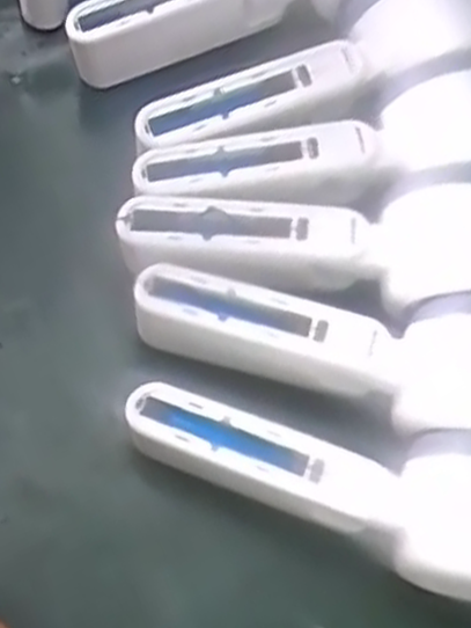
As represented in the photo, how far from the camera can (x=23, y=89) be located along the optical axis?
440 mm

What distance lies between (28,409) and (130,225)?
8.9 cm

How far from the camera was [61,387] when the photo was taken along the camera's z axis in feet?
1.285

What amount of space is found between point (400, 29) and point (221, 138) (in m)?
0.092

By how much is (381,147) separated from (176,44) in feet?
0.356

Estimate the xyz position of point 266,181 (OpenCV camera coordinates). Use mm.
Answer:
(12, -55, 390)

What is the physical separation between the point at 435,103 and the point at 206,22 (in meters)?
0.110

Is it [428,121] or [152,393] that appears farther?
[428,121]

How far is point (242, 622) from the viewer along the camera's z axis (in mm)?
364

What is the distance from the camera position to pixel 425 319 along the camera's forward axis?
14.87 inches

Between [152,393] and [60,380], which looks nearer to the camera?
[152,393]

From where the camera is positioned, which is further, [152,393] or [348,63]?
[348,63]

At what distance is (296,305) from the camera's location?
36.7cm

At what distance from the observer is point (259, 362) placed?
37.5cm

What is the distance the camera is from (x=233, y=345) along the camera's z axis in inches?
14.62

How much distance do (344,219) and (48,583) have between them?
189 mm

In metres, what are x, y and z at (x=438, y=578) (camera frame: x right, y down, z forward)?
(0.072, 0.095, 0.336)

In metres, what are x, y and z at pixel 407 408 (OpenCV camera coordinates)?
(0.065, 0.037, 0.362)

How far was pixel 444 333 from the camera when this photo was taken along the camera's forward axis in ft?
1.203

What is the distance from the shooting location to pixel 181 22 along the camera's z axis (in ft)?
1.372

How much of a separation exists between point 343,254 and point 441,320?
47mm
